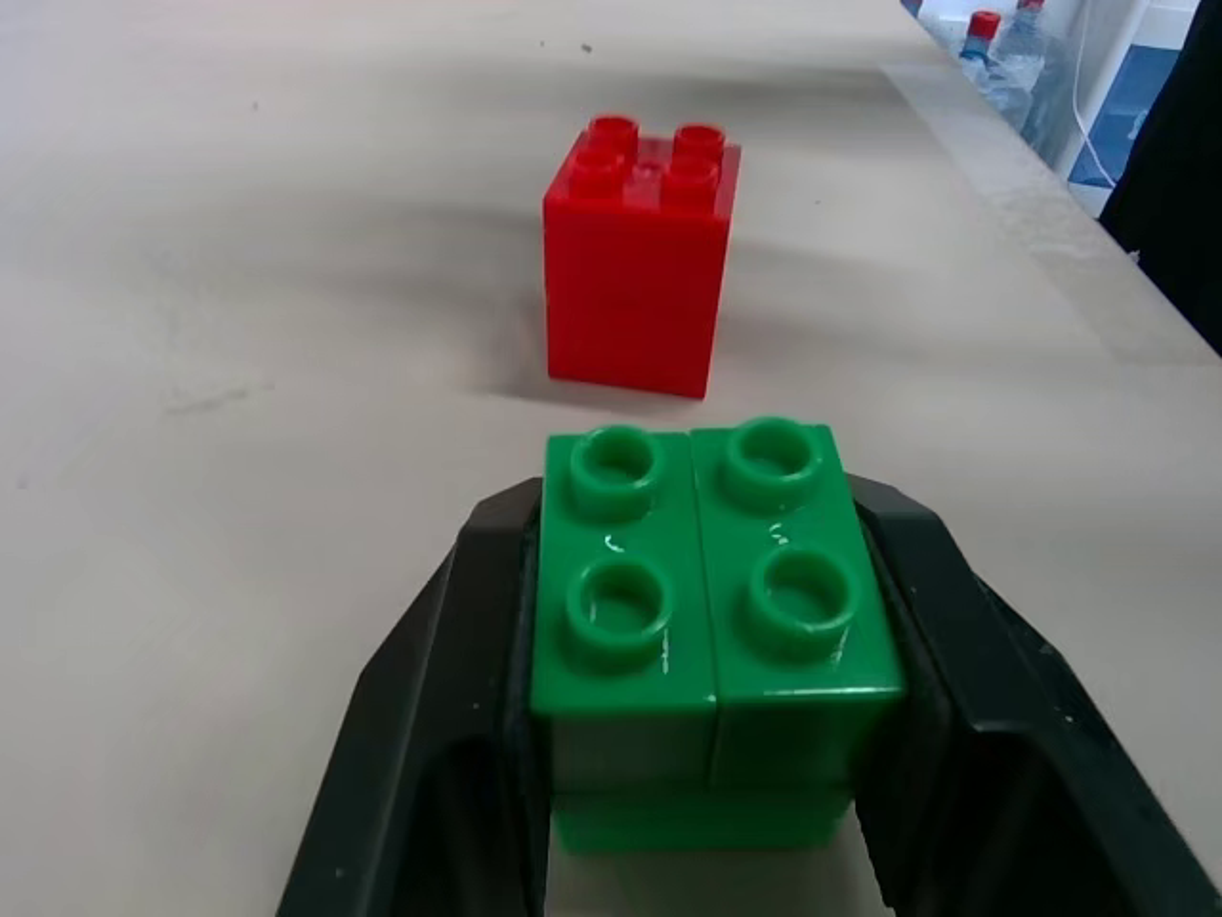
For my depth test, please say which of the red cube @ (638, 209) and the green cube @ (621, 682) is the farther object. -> the red cube
